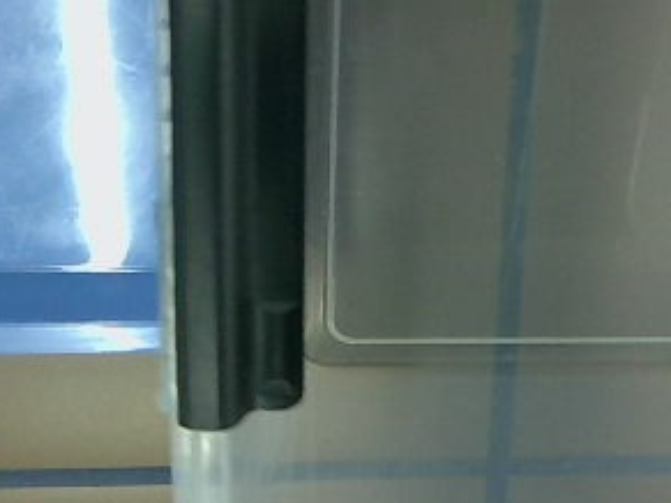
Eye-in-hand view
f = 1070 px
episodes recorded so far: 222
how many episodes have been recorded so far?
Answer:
222 episodes have been recorded so far.
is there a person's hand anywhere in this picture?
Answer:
no, there isn't
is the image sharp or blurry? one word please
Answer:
blurry
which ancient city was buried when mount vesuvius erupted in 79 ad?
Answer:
pompeii was buried by the eruption of mount vesuvius in 79 ad.
Checking: how far is the latch seen at (234,54) from my camera right now?
Answer:
242 mm.
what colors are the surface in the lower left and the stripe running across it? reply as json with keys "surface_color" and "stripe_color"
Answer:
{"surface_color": "tan", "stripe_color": "blue"}
